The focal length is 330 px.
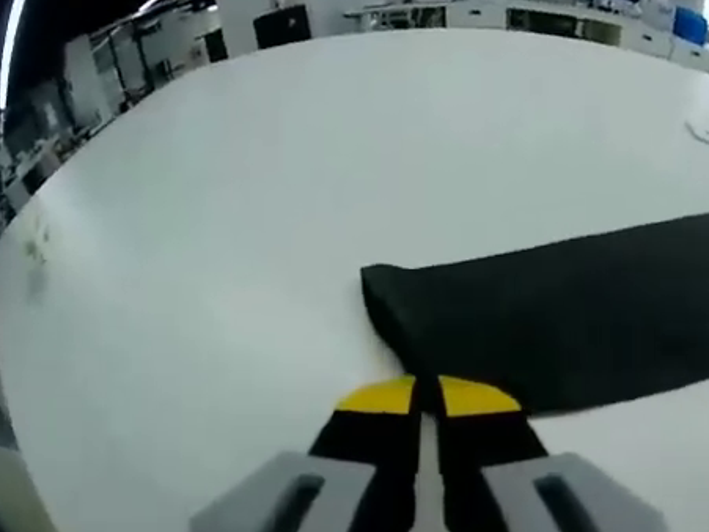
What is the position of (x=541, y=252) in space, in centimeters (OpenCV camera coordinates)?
(10.8, -0.7, 17.2)

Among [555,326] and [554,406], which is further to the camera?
[555,326]

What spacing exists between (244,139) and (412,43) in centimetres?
50.1

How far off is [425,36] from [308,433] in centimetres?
86.6

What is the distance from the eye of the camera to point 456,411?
8.5cm

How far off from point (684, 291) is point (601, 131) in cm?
21.7

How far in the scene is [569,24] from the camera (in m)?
1.903

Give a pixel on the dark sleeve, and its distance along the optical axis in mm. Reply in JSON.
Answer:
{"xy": [598, 310], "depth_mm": 136}

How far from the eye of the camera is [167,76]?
12.667 ft

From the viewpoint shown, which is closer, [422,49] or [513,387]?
[513,387]

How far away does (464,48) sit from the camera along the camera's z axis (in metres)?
0.543

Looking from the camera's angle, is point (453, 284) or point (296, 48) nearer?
point (453, 284)

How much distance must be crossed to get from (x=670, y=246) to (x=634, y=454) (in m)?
0.144

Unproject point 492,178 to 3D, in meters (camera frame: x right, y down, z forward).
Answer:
(0.104, -0.066, 0.230)

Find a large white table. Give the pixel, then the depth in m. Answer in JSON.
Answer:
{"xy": [220, 184], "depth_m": 0.315}

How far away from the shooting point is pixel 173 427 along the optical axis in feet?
0.495

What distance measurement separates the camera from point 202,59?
3.616 meters

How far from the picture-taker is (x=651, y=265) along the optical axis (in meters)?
0.141

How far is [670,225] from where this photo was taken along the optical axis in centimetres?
15.4
